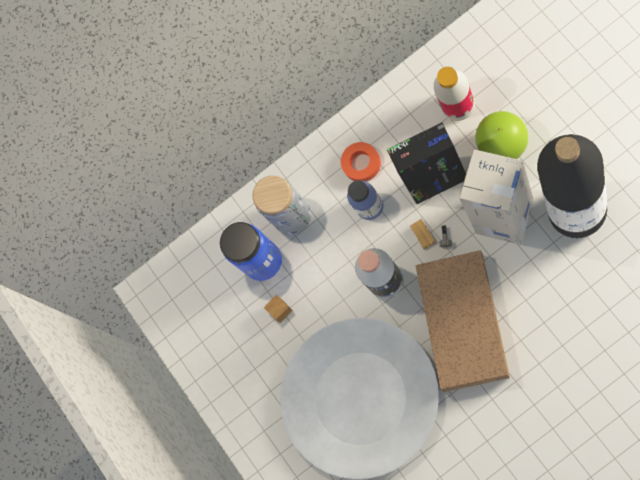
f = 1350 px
Operator: How far is the box at pixel [497, 196] from me, looking through this camera? Use m. A rough figure will do.
Robot: 1.8 m
Operator: From the camera, how far is pixel [429, 315]? Use m. A rough figure will do.
Robot: 2.0 m
Operator: How far away does the cube at pixel [278, 308] sit from the point where this was shot? Use m. A rough figure will do.
Robot: 2.1 m
Operator: For this image, determine the depth of pixel [485, 323]. Use m. A rough figure will do.
Robot: 2.0 m
